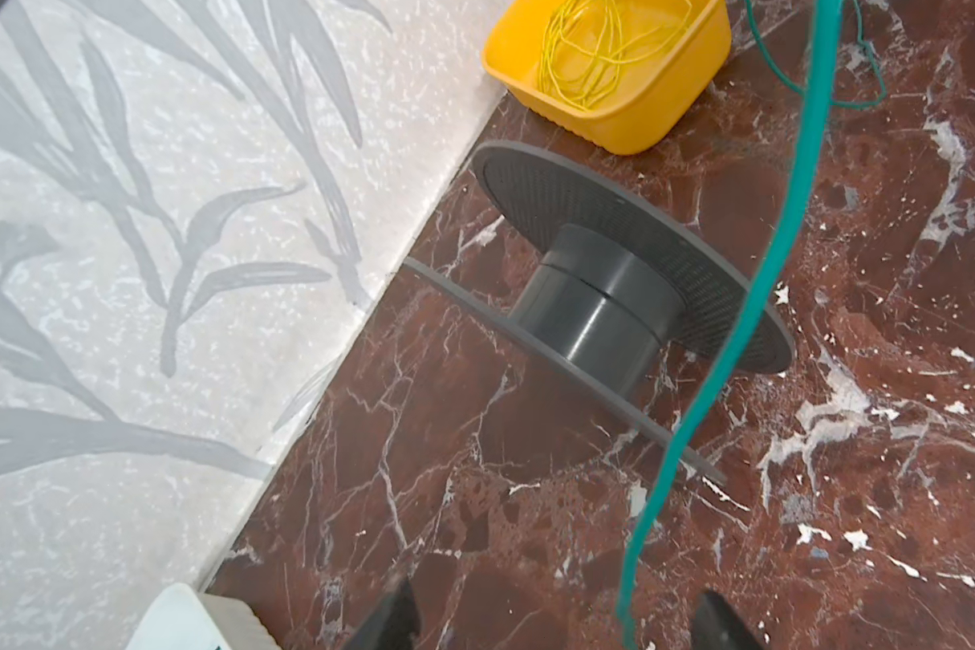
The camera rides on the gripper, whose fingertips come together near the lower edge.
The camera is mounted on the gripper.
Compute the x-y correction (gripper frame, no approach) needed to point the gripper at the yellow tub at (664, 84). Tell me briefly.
Shift 9.4 cm right and 4.9 cm up.
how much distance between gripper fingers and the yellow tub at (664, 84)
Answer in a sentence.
The distance separating the yellow tub at (664, 84) from the fingertips is 40.9 cm.
